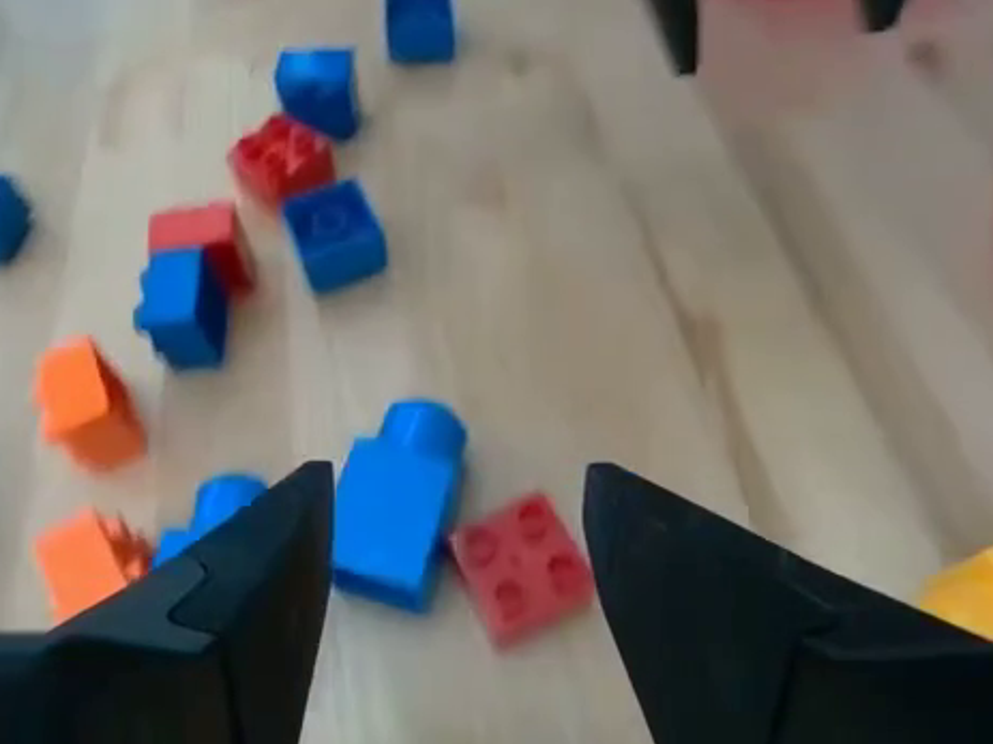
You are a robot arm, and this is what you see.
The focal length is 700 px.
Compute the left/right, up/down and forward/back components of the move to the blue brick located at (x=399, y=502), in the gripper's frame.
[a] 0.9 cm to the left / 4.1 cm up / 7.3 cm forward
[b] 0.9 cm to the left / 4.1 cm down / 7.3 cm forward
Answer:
b
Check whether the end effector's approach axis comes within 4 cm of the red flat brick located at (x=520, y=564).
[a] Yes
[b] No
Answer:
b
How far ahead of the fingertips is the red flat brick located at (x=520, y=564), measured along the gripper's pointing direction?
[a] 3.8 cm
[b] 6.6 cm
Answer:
b
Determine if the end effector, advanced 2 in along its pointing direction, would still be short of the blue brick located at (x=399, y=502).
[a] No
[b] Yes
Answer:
b
